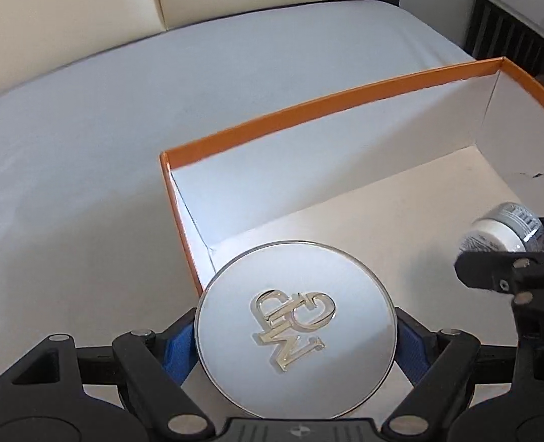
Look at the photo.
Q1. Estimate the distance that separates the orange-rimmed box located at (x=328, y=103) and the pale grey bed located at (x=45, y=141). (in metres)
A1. 0.39

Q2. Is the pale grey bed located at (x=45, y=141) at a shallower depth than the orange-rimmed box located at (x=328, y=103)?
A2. No

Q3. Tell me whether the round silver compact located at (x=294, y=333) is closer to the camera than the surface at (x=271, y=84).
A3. Yes

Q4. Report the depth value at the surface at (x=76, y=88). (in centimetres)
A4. 49

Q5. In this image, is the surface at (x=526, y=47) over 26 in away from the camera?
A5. Yes

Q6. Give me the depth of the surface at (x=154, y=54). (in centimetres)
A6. 52

